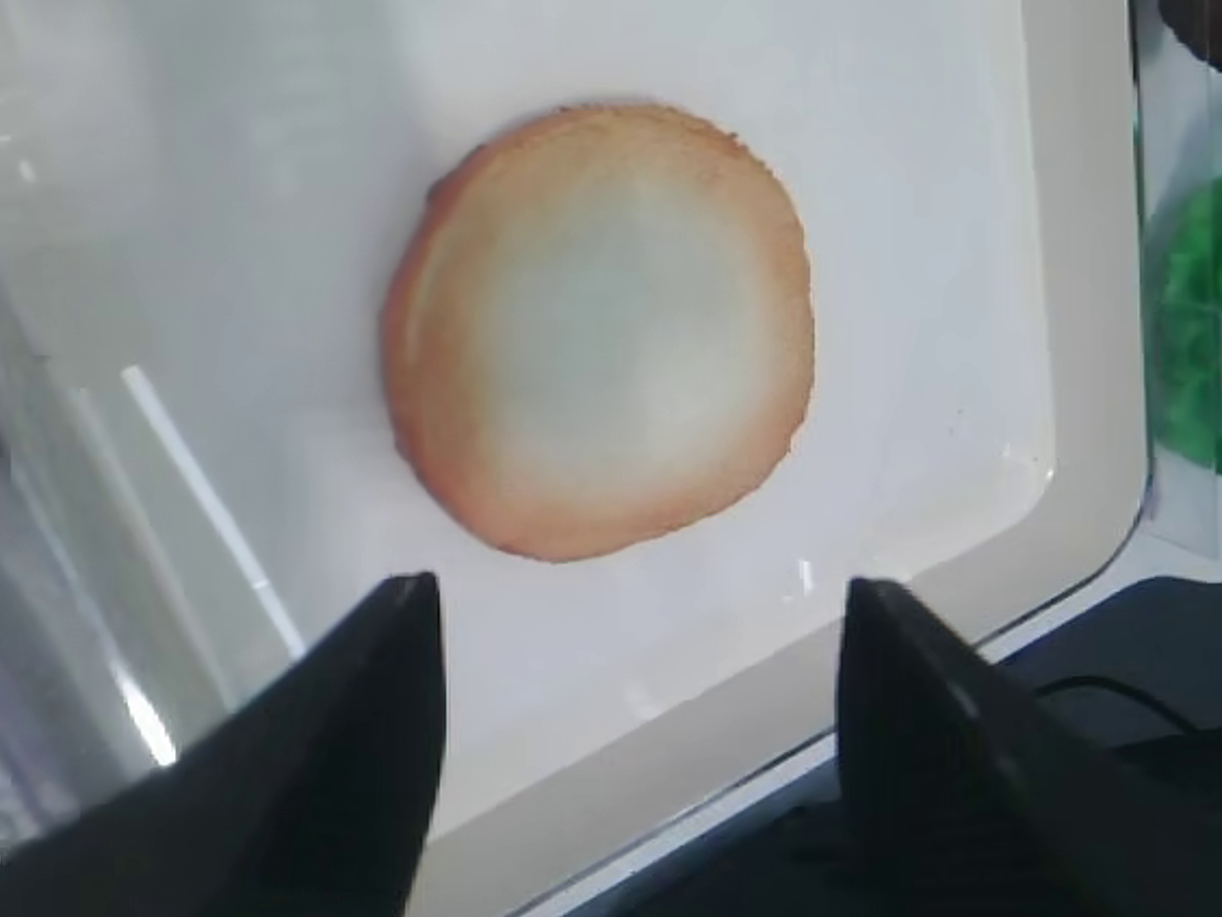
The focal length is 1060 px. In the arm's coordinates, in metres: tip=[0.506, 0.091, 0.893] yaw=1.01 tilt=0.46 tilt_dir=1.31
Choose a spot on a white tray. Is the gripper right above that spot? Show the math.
White tray: pixel (256, 76)
Spot straight below the gripper: (419, 406)
Offset right in the image ≈ -0.024 m
Offset up in the image ≈ 0.061 m
Image right, in the arm's axes = (cos(yaw), sin(yaw)) = (cos(1.01), sin(1.01)) = (0.532, 0.847)
Image up, in the arm's axes = (-sin(yaw), cos(yaw)) = (-0.847, 0.532)
Move = offset right · image right + offset up · image up = -0.024 · (0.532, 0.847) + 0.061 · (-0.847, 0.532) = (-0.064, 0.012) m
Target = tip + move = (0.506, 0.091) + (-0.064, 0.012) = (0.442, 0.103) m
Length of the move = √((-0.064)² + 0.012²) = 0.065 m
Lined up (within 0.02 m)? 0.065 ≥ 0.02, so no
